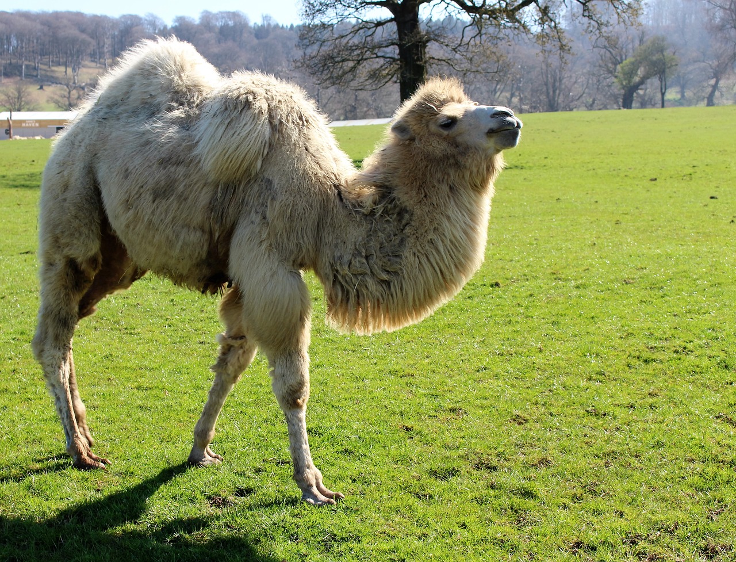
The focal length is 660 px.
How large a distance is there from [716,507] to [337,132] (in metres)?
40.3

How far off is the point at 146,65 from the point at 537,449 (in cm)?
426

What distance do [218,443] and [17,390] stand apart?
2.47 m

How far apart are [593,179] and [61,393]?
64.6ft

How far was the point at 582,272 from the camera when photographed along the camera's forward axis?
10.7 m

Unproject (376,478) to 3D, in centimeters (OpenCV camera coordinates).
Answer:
(6, 143, 482)

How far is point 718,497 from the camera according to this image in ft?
14.5

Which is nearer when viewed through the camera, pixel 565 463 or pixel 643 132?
pixel 565 463

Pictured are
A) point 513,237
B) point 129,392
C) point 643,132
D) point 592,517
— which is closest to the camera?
point 592,517

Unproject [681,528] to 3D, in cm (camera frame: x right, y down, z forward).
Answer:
(193, 152, 408)

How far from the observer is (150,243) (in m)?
4.62

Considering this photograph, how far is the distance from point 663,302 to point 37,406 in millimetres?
7547

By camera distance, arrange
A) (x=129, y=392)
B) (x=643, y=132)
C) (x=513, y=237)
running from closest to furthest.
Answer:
(x=129, y=392), (x=513, y=237), (x=643, y=132)

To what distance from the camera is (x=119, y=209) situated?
4.67 meters

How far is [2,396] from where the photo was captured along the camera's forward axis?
635 cm

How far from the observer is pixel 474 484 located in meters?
4.69

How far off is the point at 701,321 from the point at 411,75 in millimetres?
16847

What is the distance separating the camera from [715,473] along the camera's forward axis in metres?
4.71

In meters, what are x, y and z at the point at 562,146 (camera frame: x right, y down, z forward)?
(8.90, -6.13, 30.39)

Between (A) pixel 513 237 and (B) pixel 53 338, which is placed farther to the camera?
(A) pixel 513 237

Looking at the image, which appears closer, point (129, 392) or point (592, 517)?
point (592, 517)

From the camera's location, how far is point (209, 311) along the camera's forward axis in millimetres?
9305

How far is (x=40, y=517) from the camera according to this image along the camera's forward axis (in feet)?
14.4
